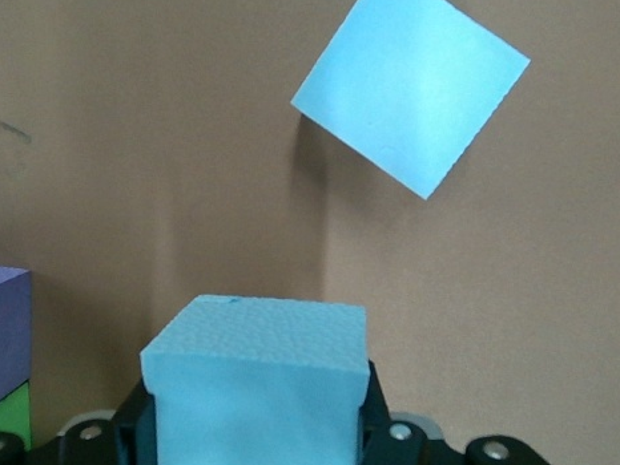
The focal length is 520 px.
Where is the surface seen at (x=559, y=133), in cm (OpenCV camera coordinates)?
(11.3, -4.5, 23.5)

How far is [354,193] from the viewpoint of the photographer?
0.804 feet

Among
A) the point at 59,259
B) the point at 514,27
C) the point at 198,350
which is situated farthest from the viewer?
the point at 59,259

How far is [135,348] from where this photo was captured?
26.6 cm

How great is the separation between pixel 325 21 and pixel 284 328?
5.87 inches

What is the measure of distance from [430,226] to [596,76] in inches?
3.89

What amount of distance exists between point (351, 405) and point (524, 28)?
187 millimetres

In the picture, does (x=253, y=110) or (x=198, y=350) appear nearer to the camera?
(x=198, y=350)

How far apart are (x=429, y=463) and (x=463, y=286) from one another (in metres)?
0.151

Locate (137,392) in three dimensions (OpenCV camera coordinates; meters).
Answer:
(-0.046, 0.043, 0.137)

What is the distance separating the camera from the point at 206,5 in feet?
0.766

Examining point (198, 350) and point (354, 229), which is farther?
point (354, 229)

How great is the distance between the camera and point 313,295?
25.5 centimetres

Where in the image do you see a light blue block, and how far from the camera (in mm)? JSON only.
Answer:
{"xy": [258, 381], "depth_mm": 130}

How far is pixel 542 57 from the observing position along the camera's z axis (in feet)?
0.753

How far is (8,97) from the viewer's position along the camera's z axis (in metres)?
0.247

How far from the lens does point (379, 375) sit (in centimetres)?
26.0

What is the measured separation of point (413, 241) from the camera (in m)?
0.247
